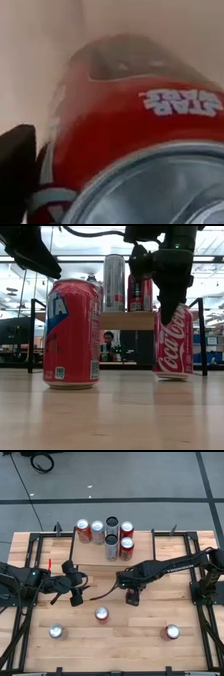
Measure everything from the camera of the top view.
Operator: i need the depth for the red Coca-Cola can at x=166, y=205
A. 5.4 cm B. 3.6 cm C. 7.9 cm D. 11.6 cm
Robot: C. 7.9 cm
Operator: depth from camera for the spot at x=149, y=25
A. 31.1 cm B. 85.5 cm C. 51.6 cm D. 18.8 cm
Robot: D. 18.8 cm
Operator: Who's farther from the camera here, the spot at x=25, y=84 or the spot at x=90, y=131?
A. the spot at x=25, y=84 B. the spot at x=90, y=131
Robot: A. the spot at x=25, y=84
